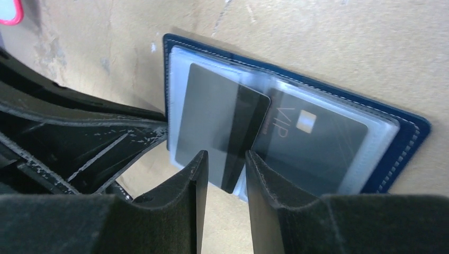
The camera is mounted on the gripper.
> If the dark card at (309,140) is dragged toward the grey credit card at (225,108), which side of the dark card at (309,140) leads, right or left?
Left
> Coming at the dark card at (309,140) from the side opposite the grey credit card at (225,108): is that the left or right in the camera image?
Right
